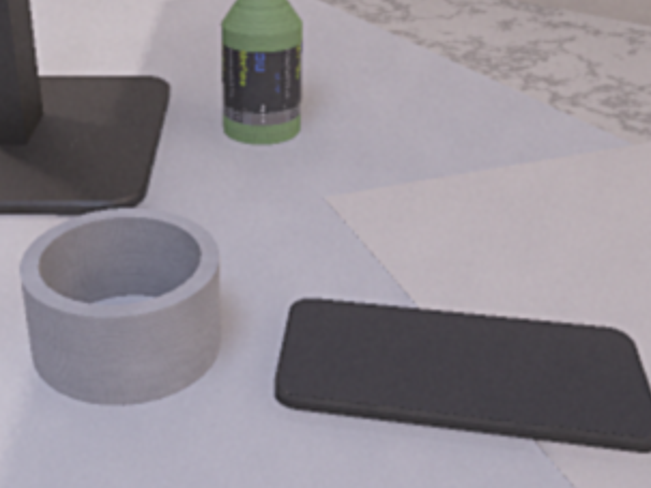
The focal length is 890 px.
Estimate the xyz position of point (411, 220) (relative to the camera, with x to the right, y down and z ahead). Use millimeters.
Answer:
(50, -15, 544)

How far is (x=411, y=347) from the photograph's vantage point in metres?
0.43

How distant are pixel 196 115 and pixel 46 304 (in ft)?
1.06

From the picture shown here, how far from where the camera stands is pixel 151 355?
0.39 m

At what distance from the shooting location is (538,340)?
1.433ft

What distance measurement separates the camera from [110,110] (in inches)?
25.56

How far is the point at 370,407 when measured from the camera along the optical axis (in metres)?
0.39

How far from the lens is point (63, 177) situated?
555mm

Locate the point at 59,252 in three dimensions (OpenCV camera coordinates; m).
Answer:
(-0.130, 0.005, 0.426)

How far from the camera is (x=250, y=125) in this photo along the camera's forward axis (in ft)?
2.04

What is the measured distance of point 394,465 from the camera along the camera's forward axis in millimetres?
376

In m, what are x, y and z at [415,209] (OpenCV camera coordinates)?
(0.054, -0.021, 0.555)

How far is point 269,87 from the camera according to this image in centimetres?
60.6

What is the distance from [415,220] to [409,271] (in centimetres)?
5.7
